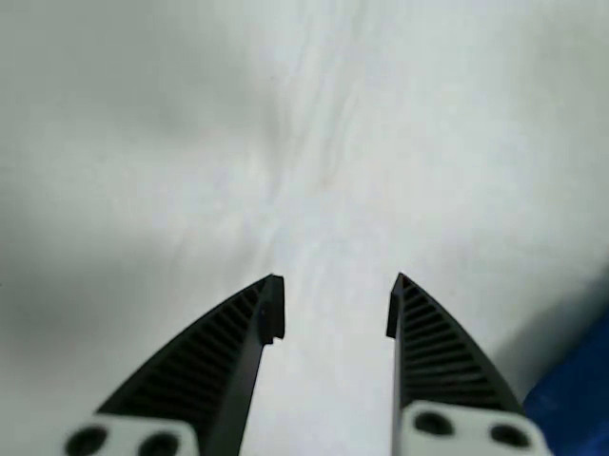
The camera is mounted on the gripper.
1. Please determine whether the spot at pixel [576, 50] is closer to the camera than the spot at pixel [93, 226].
yep
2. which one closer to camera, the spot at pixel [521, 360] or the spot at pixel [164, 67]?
the spot at pixel [164, 67]
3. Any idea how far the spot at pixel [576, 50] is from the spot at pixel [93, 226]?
0.192 meters
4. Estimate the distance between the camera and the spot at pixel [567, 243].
0.180 meters
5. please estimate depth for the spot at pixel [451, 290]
0.189 meters
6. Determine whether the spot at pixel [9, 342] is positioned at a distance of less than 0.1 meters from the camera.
nope
